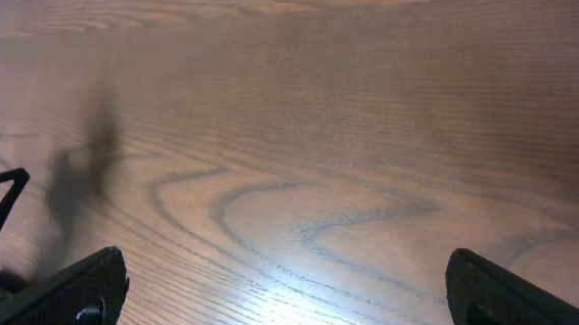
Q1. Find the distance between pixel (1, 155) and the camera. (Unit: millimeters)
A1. 530

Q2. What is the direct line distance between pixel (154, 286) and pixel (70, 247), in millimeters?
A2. 153

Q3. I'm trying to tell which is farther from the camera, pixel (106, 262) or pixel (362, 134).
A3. pixel (362, 134)

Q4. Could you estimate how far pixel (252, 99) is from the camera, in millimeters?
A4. 343

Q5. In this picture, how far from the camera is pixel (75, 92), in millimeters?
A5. 482

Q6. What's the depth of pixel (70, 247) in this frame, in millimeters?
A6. 408

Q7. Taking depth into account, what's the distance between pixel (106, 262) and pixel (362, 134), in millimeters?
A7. 234

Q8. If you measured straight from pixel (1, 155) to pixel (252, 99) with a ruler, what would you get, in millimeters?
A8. 477

